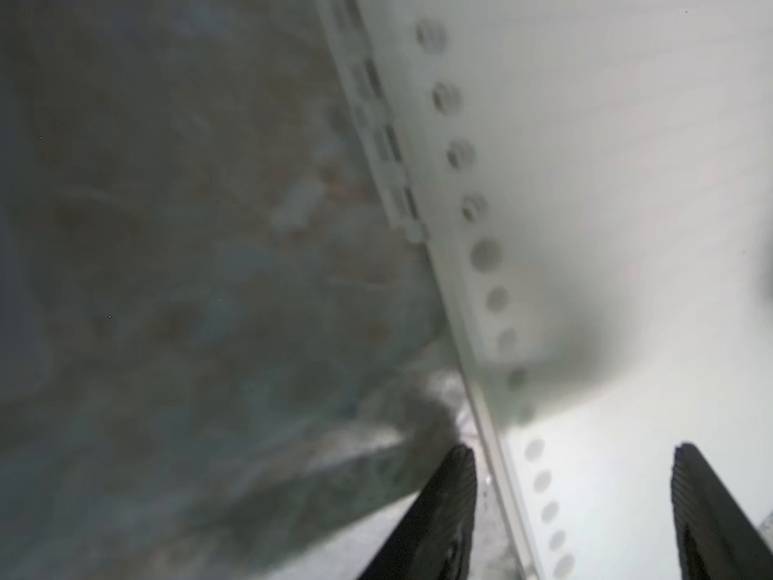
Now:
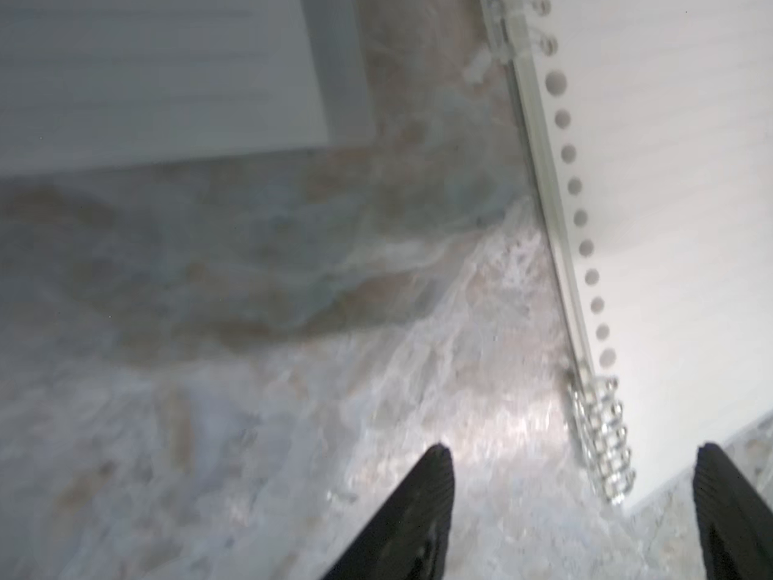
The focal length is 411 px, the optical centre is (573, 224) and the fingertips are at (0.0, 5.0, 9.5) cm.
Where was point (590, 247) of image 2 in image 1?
[531, 412]
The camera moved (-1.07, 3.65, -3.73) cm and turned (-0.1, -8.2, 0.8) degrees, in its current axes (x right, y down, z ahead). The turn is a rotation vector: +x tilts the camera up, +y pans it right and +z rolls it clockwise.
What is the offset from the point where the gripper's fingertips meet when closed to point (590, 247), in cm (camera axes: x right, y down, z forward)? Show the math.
In image 1: (531, 412)
Lens distortion: small
Without the rotation = (531, 412) rotated by (0.1, 8.2, -0.8) degrees = (593, 411)
Shift in y = 411 − 247 = 164 px
Pixels from centre = 411 − 224 = 187 px
Depth = (focal length × move down − pixels from centre × move ahead) ÷ shift = (411 × 3.65 − 187 × (-3.73)) ÷ 164 = (1500.15 − (-697.51)) ÷ 164 = 2197.66 ÷ 164 = 13.4 cm
Right of the camera = (x − centre x) × depth ÷ focal length = (590 − 573) × 13.4 ÷ 411 = 0.6 cm
Down from the camera = (y − centre y) × depth ÷ focal length = (247 − 224) × 13.4 ÷ 411 = 0.7 cm
From the fingertips = (right, down, depth) − fingertips = (0.6, 0.7, 13.4) − (0.0, 5.0, 9.5) = (0.6, -4.3, 3.9) cm
Would the fingertips close on that exact spot? no
